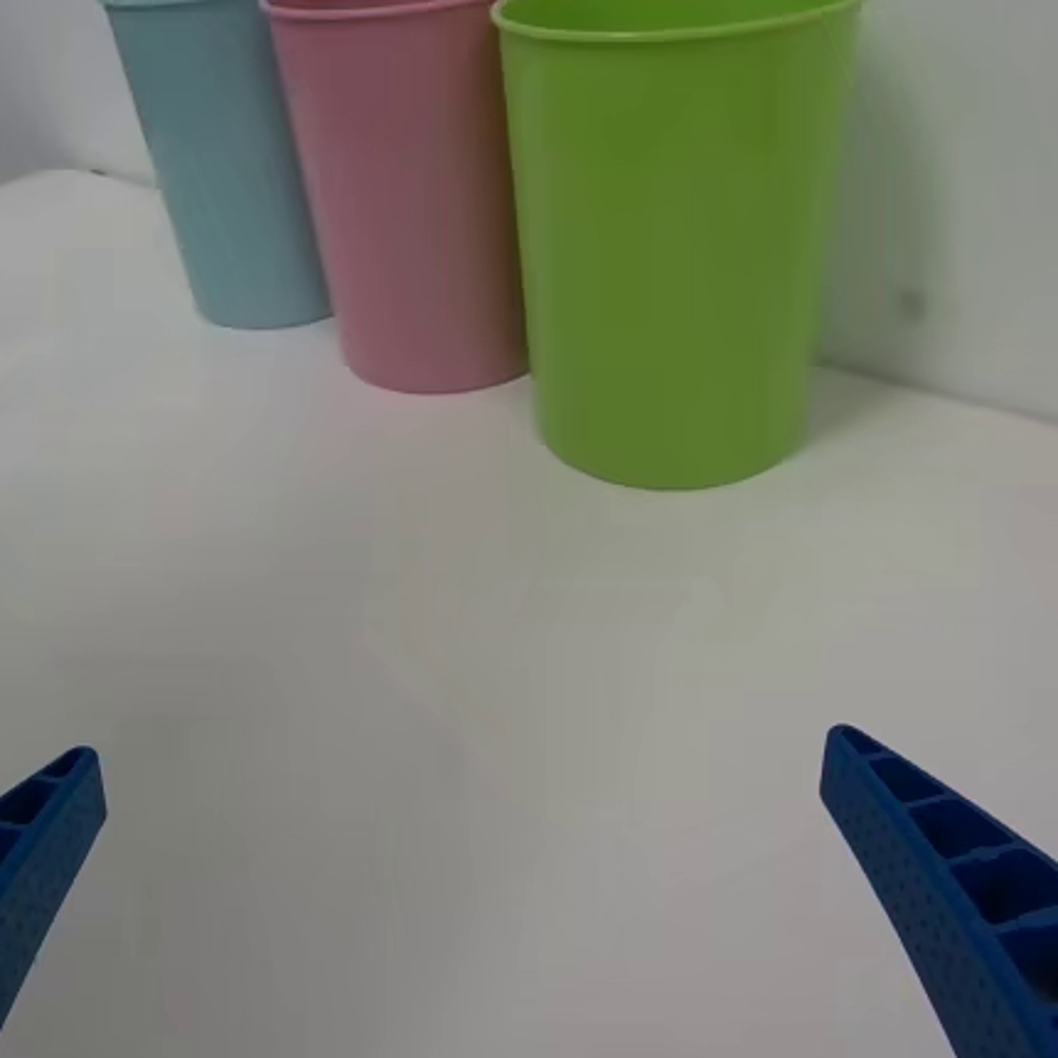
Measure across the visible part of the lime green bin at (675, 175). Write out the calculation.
Real size ≈ 14.3 cm
Edges: (519, 243), (830, 210)
Size in pixels = √((830 − 519)² + (243 − 210)²) = 313 px
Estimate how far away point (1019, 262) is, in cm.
48.1
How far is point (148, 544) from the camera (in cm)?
50.2
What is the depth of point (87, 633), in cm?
45.1
